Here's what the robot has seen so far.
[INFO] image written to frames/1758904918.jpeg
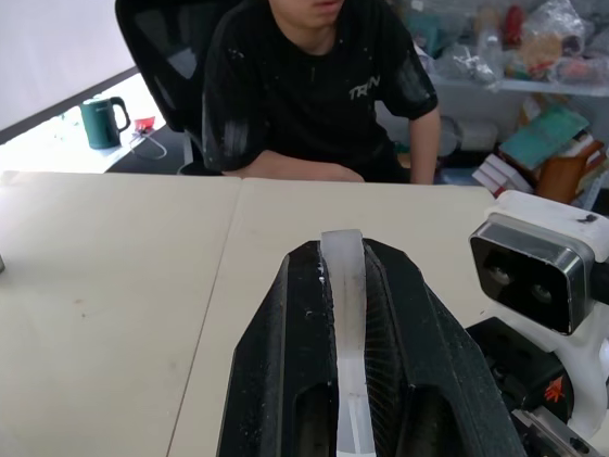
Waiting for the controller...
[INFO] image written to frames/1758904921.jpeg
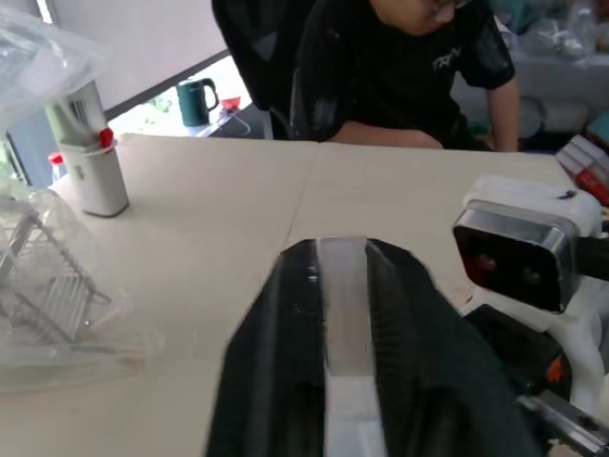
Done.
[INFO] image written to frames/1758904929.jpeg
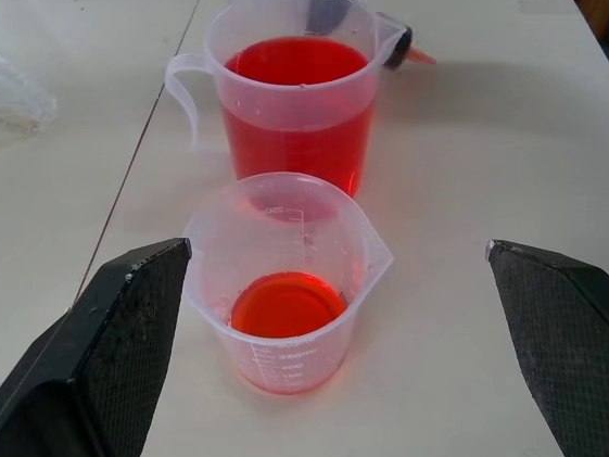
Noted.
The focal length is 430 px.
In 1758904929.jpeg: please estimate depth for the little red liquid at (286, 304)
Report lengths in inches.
8.7
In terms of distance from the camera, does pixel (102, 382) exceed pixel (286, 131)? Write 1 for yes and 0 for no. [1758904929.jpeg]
0
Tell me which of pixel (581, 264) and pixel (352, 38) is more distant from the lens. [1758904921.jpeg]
pixel (352, 38)
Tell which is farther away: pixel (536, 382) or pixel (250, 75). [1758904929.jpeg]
pixel (250, 75)
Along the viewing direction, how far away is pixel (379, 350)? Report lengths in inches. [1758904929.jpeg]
8.7
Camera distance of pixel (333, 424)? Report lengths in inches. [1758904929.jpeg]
7.9
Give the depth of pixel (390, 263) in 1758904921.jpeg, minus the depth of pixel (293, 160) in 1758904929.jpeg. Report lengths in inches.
-5.5
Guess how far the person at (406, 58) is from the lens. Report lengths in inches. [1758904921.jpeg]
35.4
